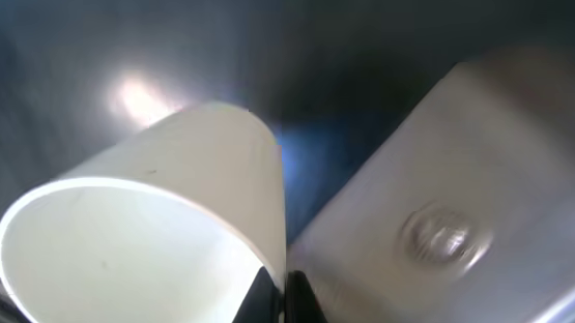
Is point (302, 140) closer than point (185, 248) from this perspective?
No

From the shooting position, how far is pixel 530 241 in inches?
10.21

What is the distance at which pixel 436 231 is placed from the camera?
260 mm

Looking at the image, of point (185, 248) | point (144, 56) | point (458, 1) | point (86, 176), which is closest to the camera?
point (86, 176)

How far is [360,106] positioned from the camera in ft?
0.777

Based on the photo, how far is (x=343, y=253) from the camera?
0.268 meters

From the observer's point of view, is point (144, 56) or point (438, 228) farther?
point (438, 228)

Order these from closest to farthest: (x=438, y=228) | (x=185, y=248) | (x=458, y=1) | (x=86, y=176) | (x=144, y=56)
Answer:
(x=86, y=176) < (x=185, y=248) < (x=458, y=1) < (x=144, y=56) < (x=438, y=228)

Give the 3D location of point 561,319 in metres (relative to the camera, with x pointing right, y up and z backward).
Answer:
(0.222, -0.129, -0.276)

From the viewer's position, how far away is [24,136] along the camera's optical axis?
10.10 inches

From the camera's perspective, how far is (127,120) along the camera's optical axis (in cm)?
24.9

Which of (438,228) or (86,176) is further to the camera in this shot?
(438,228)

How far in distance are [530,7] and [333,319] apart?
0.264 m

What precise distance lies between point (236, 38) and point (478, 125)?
176mm

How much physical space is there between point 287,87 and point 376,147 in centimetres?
7.6

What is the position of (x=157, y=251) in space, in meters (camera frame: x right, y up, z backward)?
(-0.049, -0.034, -0.126)

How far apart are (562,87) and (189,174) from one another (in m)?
0.257

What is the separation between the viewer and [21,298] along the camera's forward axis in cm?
9.0

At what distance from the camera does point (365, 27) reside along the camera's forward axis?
222 millimetres

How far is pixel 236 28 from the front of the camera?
0.228 meters

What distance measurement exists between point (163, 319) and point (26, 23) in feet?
0.786

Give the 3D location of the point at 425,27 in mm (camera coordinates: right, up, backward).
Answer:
(88, 86, -219)

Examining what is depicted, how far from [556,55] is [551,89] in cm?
2.2
